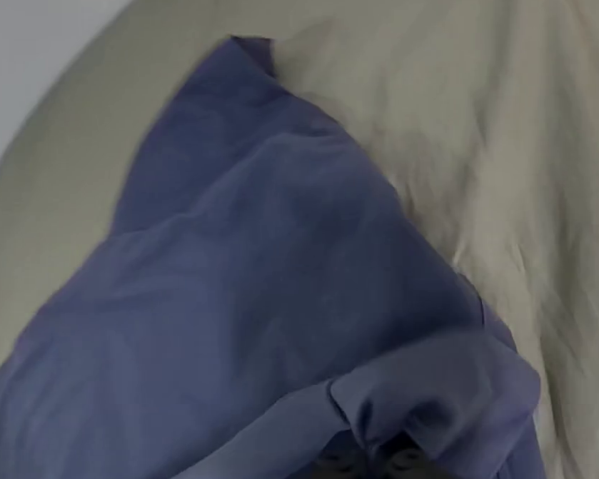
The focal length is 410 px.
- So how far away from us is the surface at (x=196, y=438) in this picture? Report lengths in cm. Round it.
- Approximately 20 centimeters.
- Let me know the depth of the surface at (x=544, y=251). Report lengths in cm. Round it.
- I'd estimate 14 centimeters.
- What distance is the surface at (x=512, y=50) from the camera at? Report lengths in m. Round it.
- It's roughly 0.18 meters from the lens.
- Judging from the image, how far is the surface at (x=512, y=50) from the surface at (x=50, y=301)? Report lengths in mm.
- It comes to 415 millimeters.
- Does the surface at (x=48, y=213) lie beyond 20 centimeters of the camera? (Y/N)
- Y
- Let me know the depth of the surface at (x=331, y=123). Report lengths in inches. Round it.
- Somewhere near 9 inches.
